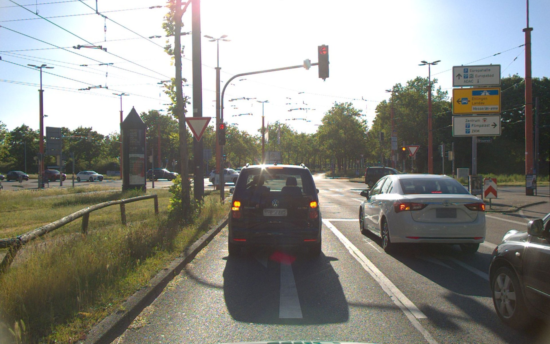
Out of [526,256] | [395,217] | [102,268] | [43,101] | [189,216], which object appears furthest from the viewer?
[43,101]

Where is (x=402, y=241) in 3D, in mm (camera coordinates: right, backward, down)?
(2244, -8409, 1255)

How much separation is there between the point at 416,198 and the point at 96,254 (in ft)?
17.7

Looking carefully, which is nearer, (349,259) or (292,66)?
(349,259)

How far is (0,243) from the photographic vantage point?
5056 mm

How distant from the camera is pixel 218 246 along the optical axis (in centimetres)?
941

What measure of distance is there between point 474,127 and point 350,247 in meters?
15.7

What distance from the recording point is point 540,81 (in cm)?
6562

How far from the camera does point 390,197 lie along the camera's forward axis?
9.00 meters

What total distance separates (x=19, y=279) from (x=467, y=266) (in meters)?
6.57

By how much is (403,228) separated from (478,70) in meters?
16.7

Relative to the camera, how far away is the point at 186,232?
9.87 metres

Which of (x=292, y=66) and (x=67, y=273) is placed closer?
(x=67, y=273)

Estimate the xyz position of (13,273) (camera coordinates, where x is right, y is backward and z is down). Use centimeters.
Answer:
(-278, -484, 104)

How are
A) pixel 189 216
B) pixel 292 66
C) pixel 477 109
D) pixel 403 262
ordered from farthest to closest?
pixel 477 109
pixel 292 66
pixel 189 216
pixel 403 262

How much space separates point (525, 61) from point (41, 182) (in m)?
47.0

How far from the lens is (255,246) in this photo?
8.39 m

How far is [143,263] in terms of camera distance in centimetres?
683

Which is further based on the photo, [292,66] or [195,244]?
[292,66]

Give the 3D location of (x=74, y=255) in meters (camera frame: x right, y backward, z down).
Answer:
(-2.35, -5.31, 0.95)

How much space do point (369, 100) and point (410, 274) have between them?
28.8m

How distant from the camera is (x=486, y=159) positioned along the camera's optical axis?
71.5 metres

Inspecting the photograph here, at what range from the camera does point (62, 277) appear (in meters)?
5.22
